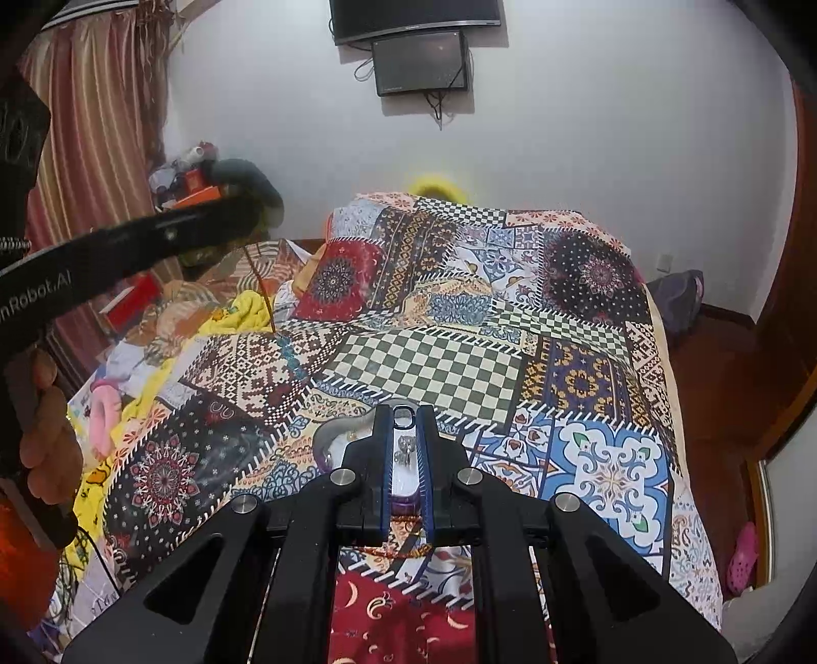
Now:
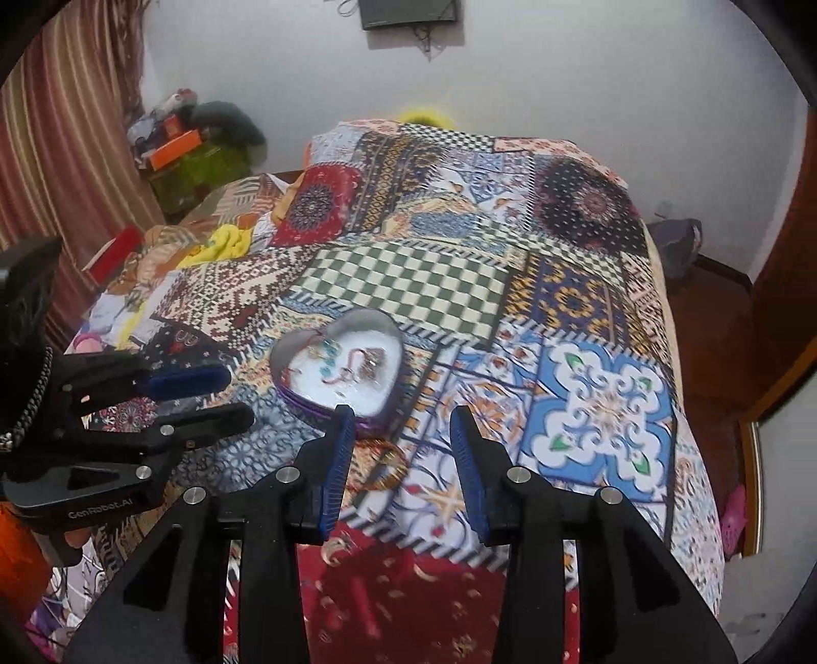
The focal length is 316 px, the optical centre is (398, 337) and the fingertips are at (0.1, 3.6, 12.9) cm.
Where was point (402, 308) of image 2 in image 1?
[427, 395]
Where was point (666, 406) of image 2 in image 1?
[663, 471]
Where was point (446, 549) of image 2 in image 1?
[472, 602]
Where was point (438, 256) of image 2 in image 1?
[459, 345]
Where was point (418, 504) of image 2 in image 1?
[448, 568]
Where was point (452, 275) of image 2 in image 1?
[472, 363]
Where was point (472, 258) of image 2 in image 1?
[490, 346]
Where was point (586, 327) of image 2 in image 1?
[593, 406]
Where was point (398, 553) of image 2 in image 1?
[432, 607]
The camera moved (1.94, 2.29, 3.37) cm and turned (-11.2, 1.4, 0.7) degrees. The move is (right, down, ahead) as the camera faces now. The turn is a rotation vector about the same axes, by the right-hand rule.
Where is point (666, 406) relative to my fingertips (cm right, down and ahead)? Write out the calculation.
Same point in image 1: (663, 471)
Lens distortion: too large to triangulate
Depth by eye ≈ 19.0 cm
Right of the camera ≈ 22.6 cm
Down from the camera ≈ 5.8 cm
From the fingertips = (right, down, depth) - fingertips = (22.6, 5.8, 19.0) - (0.1, 3.6, 12.9) = (22.5, 2.2, 6.1) cm
Between the fingers? no
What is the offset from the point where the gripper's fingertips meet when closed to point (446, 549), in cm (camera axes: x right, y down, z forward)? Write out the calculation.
Same point in image 1: (472, 602)
Lens distortion: too large to triangulate
Depth by eye ≈ 14.0 cm
Right of the camera ≈ 2.6 cm
Down from the camera ≈ 11.3 cm
From the fingertips = (right, down, depth) - fingertips = (2.6, 11.3, 14.0) - (0.1, 3.6, 12.9) = (2.5, 7.7, 1.1) cm
Between the fingers? no
